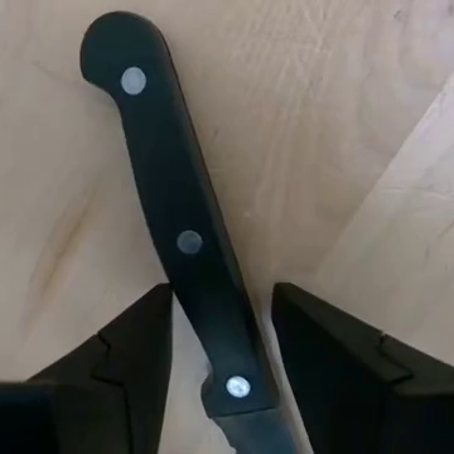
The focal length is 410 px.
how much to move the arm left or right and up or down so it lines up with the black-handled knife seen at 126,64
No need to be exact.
2 centimeters to the left, 6 centimeters up
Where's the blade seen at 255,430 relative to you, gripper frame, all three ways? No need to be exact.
1 centimeter to the right, 2 centimeters down, 3 centimeters back
